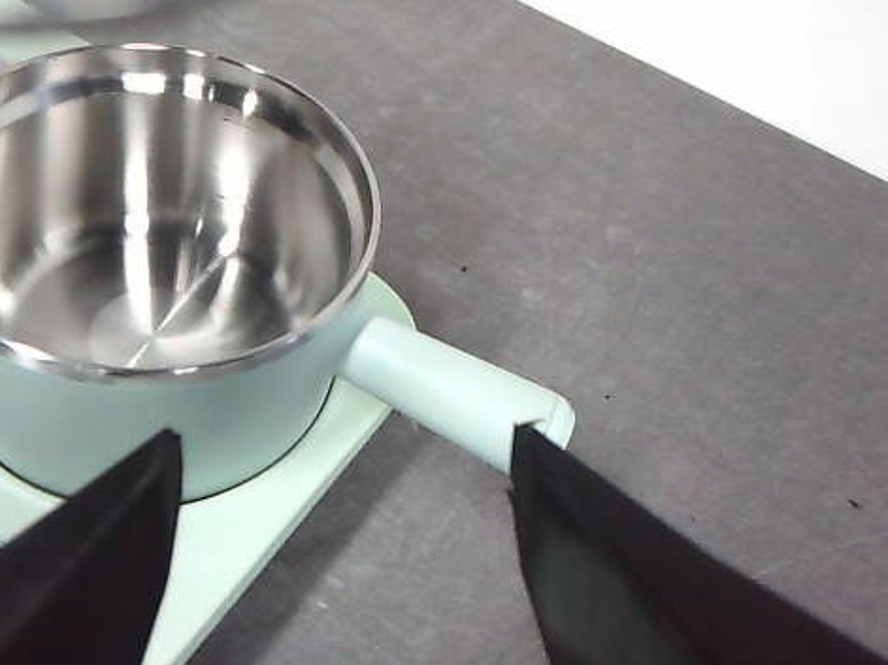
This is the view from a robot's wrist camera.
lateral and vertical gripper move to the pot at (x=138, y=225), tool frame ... 8.8 centimetres to the left and 4.8 centimetres down
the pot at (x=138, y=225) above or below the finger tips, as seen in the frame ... above
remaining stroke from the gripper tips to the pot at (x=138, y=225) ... 23.6 centimetres
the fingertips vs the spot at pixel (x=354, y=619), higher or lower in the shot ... higher
